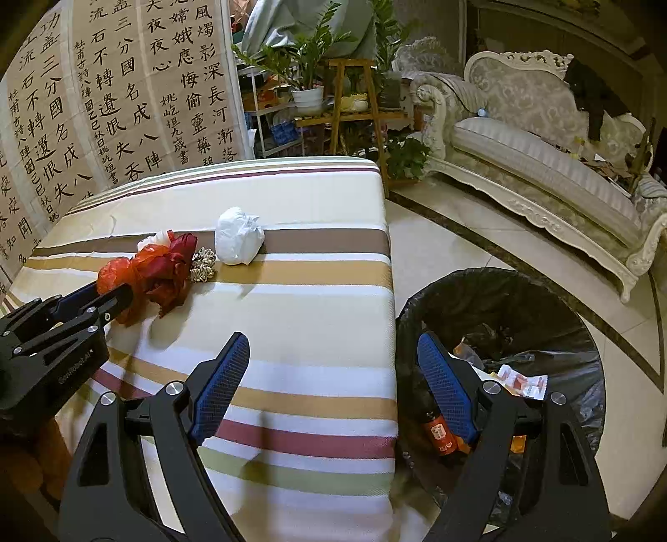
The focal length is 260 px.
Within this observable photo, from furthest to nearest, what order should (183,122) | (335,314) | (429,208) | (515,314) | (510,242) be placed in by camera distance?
(429,208), (510,242), (183,122), (515,314), (335,314)

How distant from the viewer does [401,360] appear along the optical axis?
22.1 cm

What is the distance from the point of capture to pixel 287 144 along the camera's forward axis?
1349mm

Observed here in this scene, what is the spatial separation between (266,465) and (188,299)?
13.2 centimetres

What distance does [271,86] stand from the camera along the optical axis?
4.059 ft

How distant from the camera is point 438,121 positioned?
123.2 cm

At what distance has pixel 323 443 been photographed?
0.347 feet

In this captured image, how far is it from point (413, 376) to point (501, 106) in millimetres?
1985

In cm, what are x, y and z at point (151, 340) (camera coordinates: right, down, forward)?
(-13.4, 5.2, 14.9)

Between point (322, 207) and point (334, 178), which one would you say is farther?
point (334, 178)

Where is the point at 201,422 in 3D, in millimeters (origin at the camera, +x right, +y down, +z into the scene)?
(-42, 48, 63)

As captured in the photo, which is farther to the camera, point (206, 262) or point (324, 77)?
point (324, 77)

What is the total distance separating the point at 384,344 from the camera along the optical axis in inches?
5.67

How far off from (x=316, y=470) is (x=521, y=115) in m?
2.069

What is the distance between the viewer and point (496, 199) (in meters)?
1.232

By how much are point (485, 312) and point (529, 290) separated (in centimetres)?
6.8

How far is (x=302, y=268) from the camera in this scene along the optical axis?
19.1 centimetres
